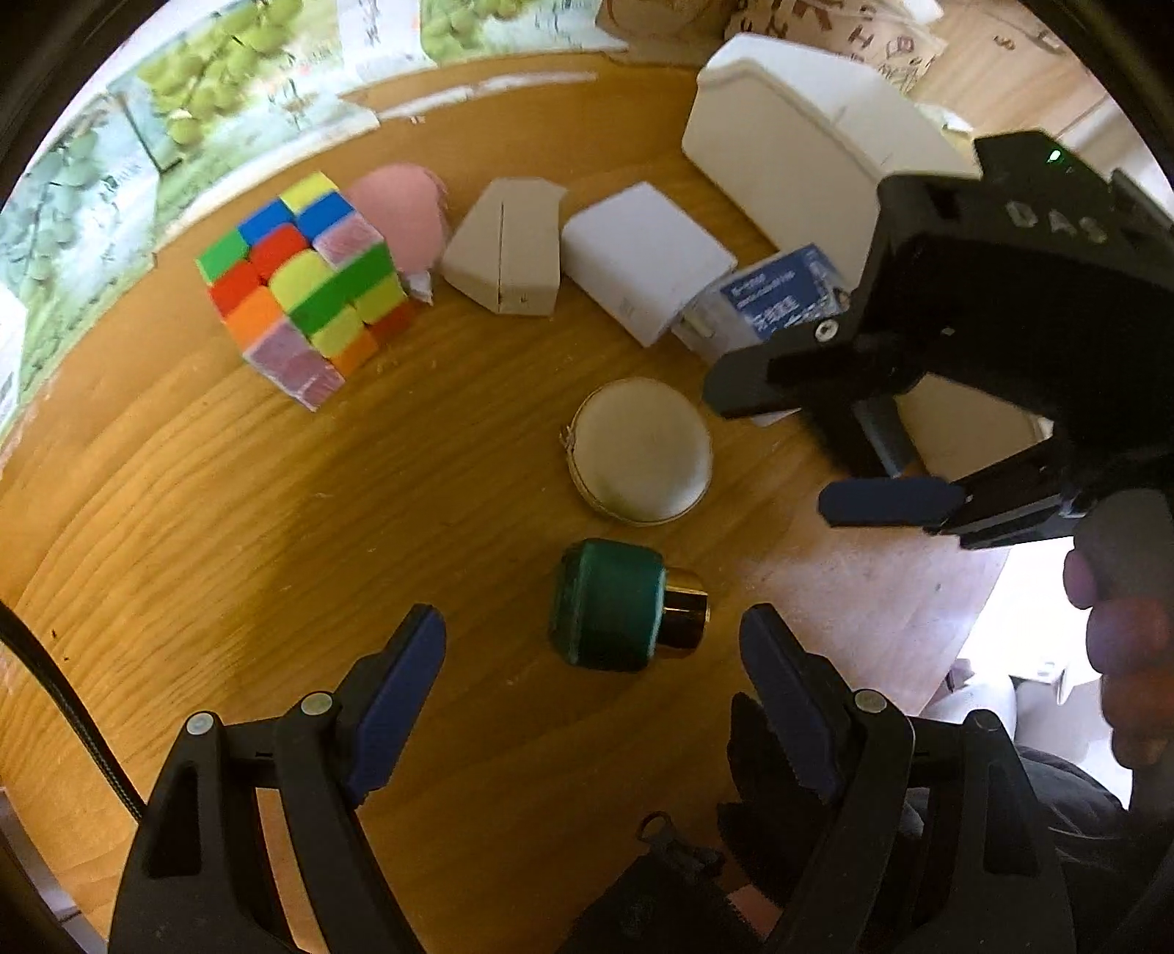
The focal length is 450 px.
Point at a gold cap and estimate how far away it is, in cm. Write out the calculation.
Pixel: (685, 612)
Edges: (679, 649), (691, 573)
Span in the image = sqrt((691 - 679)^2 + (649 - 573)^2) = 77 px
True span: about 2.4 cm
Depth = focal length * true span / span in the image = 450 * 2.4 / 77 = 14.0 cm
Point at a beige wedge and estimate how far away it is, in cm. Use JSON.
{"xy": [511, 246], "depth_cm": 14.8}
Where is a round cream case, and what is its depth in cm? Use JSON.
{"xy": [640, 450], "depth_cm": 15.3}
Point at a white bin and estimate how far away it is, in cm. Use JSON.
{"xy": [808, 140], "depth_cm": 13.9}
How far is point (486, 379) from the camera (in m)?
0.162
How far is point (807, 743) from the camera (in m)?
0.069
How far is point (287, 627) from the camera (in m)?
0.131
